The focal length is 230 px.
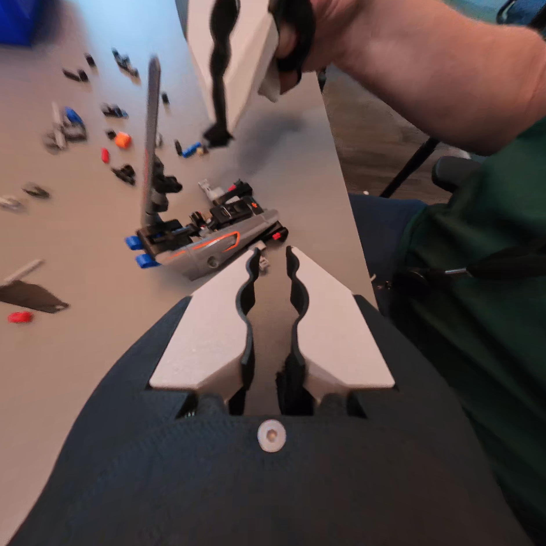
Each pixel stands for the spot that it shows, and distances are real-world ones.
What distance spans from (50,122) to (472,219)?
0.41 metres

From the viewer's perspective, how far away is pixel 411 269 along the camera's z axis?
22.5 centimetres

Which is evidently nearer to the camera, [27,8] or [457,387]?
[457,387]

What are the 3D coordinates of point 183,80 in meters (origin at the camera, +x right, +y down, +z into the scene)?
(-0.110, -0.234, 0.286)

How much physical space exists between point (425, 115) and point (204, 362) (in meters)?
0.35

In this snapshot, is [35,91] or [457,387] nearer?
[457,387]

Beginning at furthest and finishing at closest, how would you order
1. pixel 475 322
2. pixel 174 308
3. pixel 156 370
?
1. pixel 475 322
2. pixel 174 308
3. pixel 156 370

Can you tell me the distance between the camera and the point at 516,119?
254mm

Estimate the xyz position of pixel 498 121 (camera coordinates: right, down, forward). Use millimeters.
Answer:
(246, -166, 257)

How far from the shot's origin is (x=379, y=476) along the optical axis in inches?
1.71

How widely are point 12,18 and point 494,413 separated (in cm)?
56.4

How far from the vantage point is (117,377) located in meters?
0.06

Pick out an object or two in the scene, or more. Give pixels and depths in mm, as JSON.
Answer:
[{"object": "partly built lego model", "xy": [205, 238], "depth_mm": 177}, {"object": "black pointed panel", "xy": [29, 296], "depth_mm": 163}, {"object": "grey table", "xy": [85, 371], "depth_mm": 155}, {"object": "long grey beam", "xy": [152, 115], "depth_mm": 130}]

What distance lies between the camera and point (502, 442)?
0.18m

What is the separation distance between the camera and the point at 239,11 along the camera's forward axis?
0.14m

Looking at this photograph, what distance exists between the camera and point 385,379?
64mm

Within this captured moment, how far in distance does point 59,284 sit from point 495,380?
32.9 cm

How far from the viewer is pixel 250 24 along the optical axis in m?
0.14
